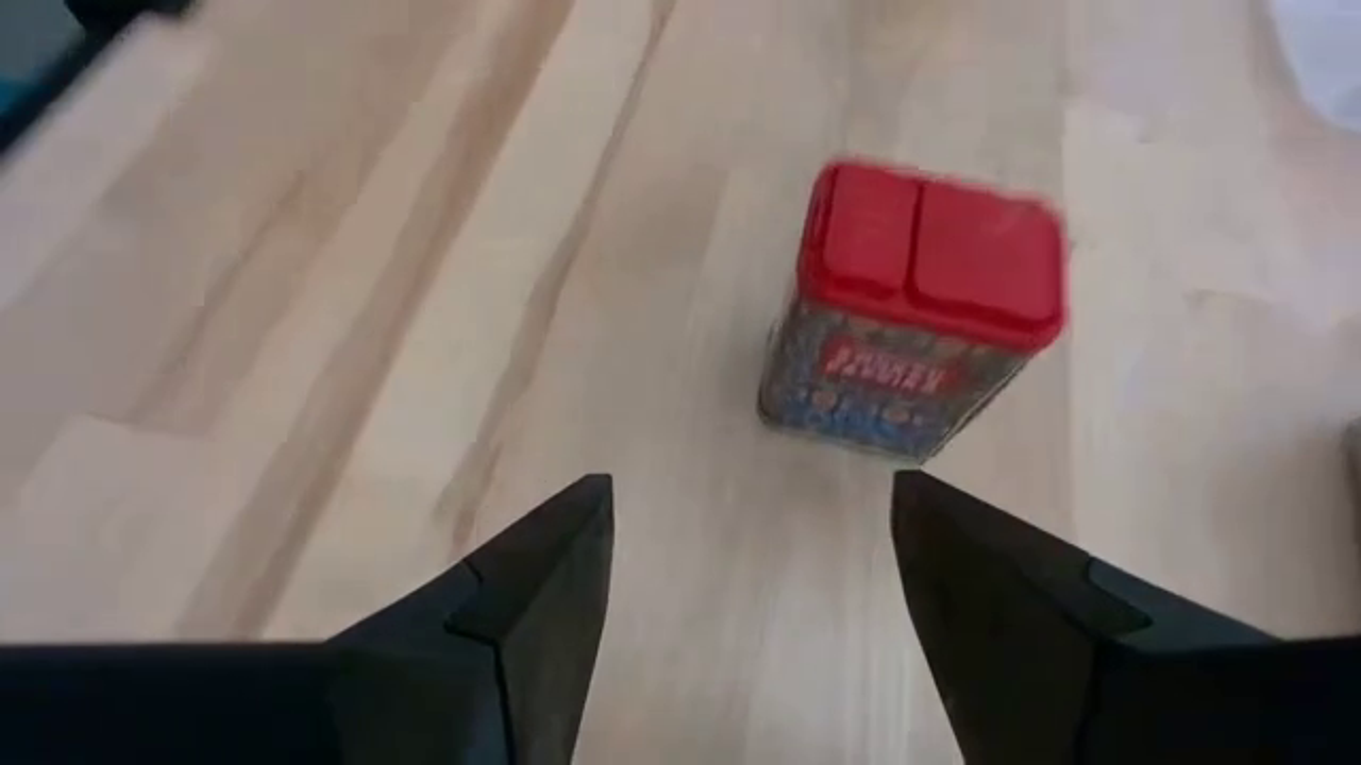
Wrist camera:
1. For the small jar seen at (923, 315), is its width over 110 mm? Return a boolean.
False
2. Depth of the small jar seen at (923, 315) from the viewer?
6.4 in.
